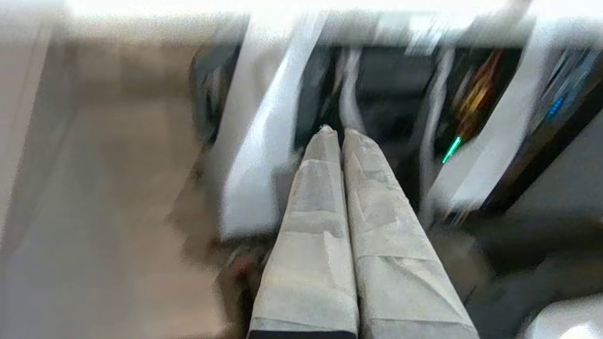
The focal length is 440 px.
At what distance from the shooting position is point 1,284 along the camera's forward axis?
1.702 ft

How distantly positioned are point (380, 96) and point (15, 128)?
0.541m

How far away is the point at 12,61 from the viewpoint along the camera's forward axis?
706mm

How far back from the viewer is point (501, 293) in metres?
0.288

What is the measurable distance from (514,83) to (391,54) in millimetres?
222

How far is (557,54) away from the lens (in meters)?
0.683

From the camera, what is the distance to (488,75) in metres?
0.671

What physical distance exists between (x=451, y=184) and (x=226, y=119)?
15.97 inches

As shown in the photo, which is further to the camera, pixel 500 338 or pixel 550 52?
pixel 550 52

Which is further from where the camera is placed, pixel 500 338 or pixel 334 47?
pixel 334 47

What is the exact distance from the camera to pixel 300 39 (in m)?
0.564

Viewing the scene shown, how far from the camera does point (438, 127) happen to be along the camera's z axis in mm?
704

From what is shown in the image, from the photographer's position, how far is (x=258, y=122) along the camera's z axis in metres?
0.635

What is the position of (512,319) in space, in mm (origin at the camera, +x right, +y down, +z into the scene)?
(133, 95, 275)

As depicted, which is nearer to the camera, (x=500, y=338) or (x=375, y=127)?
(x=500, y=338)

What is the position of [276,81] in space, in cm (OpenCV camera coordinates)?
(-3.3, -12.0, 59.7)

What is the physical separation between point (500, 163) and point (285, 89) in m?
0.422

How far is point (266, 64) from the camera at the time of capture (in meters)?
0.582

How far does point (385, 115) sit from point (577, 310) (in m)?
0.443

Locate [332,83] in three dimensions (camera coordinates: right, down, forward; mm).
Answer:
(44, -124, 628)

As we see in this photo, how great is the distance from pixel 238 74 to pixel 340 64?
0.142 m
